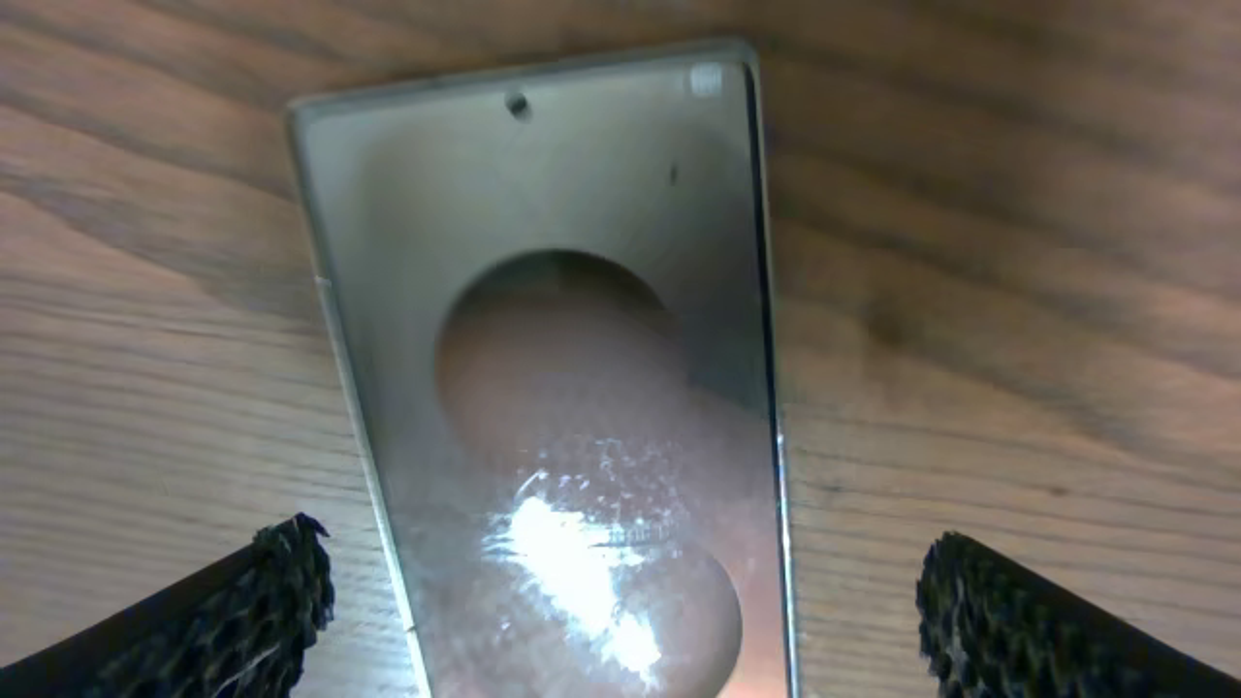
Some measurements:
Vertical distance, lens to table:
117mm.
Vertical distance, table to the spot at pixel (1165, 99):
0mm.
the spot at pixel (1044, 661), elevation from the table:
63mm.
